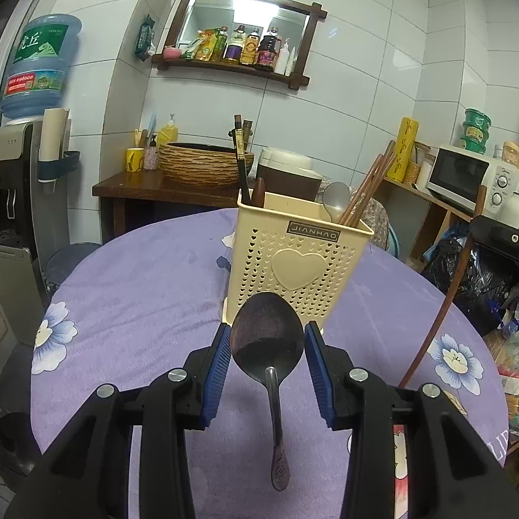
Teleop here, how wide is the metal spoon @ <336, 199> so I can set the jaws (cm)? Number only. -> 3.2
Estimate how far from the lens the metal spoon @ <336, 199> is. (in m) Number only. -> 0.272
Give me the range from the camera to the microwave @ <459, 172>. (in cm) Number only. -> 75.4
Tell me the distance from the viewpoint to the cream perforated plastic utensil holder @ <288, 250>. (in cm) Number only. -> 23.8
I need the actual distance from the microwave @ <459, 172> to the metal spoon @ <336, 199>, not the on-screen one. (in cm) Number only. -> 92.8
